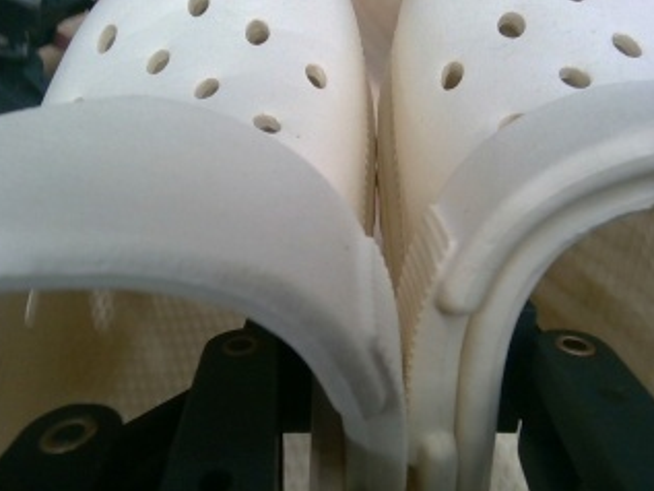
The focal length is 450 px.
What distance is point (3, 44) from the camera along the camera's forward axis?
27.5 cm

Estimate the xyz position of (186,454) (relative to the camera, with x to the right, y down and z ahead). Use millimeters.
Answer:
(-16, 24, 52)

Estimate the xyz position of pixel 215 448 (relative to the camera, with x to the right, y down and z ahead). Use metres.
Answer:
(-0.013, 0.024, 0.053)

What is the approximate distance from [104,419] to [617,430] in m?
0.06

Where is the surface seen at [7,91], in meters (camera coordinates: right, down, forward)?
(-0.190, -0.092, 0.270)

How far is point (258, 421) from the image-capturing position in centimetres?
5.7

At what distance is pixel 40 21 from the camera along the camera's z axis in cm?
28.8

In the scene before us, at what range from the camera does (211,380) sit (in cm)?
6.4

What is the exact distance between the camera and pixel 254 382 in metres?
0.06

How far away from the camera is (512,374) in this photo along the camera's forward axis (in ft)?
0.24

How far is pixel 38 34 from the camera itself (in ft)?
0.95

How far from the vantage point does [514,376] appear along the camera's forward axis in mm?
74

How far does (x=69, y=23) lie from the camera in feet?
1.00
